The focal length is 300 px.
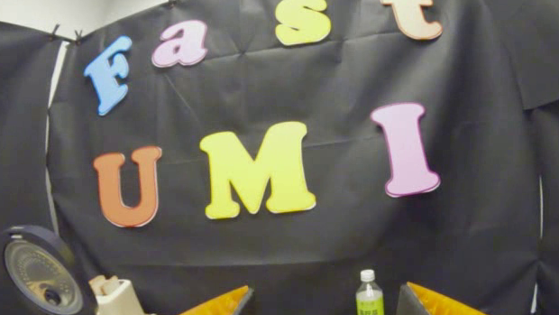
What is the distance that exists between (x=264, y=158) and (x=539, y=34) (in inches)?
38.24

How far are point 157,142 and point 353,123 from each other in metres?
0.65

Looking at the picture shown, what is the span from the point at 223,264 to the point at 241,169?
13.28 inches

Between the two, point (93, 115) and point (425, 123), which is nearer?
point (425, 123)

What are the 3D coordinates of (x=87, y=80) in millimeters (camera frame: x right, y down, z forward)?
(-837, -383, 999)

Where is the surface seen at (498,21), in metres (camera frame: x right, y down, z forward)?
(0.736, -0.578, 0.690)

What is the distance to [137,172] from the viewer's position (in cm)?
91.5

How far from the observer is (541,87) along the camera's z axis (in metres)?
0.56

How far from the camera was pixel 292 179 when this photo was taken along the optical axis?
83.3 cm

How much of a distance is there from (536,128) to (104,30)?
5.723ft

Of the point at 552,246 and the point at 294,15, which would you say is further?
the point at 294,15

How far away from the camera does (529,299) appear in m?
0.58

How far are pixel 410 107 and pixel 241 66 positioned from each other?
0.55m

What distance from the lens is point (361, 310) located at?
1.725 ft

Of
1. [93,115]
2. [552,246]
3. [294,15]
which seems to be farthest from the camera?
[93,115]

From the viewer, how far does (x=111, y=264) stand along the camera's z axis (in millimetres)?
862

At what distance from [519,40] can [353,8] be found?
1.907 feet

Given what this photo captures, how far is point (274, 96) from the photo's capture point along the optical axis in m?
0.87

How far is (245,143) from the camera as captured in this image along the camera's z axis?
881 mm

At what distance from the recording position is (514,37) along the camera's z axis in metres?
0.63

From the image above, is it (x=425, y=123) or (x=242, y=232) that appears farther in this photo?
(x=242, y=232)

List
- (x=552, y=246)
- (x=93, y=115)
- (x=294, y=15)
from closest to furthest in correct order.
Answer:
(x=552, y=246)
(x=294, y=15)
(x=93, y=115)

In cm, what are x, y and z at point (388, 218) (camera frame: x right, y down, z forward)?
(30.0, 19.3, 74.3)
